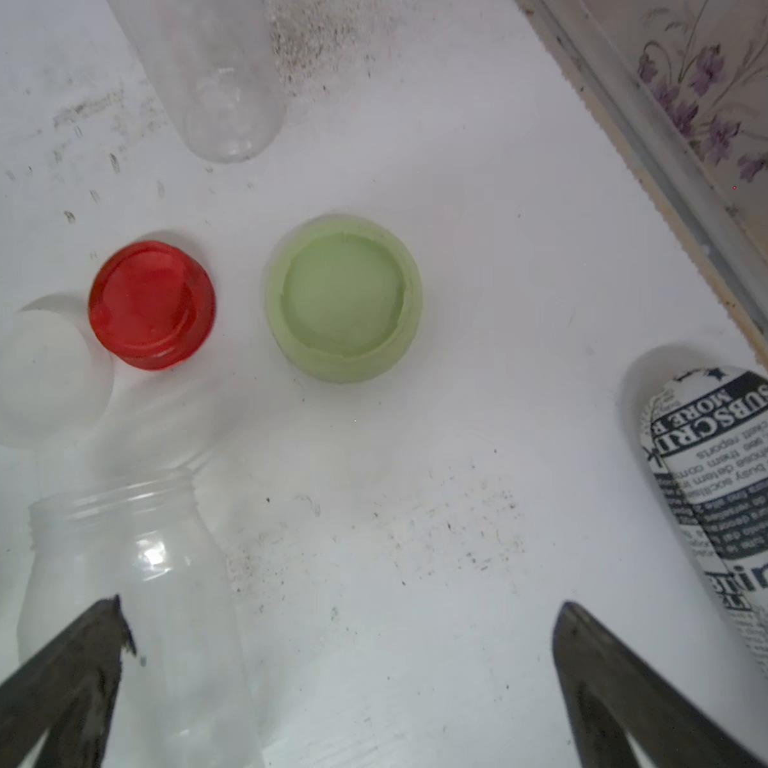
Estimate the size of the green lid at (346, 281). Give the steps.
Actual size ≈ 8.2 cm
Opposite edges: (325, 380), (361, 219)
Size in pixels = √((361 − 325)² + (380 − 219)²) = 165 px
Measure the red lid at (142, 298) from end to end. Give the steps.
Actual size ≈ 6.4 cm
Opposite edges: (100, 270), (204, 340)
Size in pixels = √((204 − 100)² + (340 − 270)²) = 125 px
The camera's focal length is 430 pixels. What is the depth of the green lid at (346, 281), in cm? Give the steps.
Distance from the camera = focal length × actual size / size in pixels = 430 × 8.2 / 165 = 21.4 cm
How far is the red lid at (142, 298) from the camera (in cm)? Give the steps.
Distance from the camera = focal length × actual size / size in pixels = 430 × 6.4 / 125 = 22.0 cm
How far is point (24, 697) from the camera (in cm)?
7.1
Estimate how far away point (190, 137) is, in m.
0.240
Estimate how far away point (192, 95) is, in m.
0.211
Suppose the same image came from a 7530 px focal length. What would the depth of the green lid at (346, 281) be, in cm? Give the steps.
Distance from the camera = focal length × actual size / size in pixels = 7530 × 8.2 / 165 = 374.2 cm
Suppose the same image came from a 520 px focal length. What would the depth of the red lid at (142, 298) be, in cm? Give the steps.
Distance from the camera = focal length × actual size / size in pixels = 520 × 6.4 / 125 = 26.6 cm
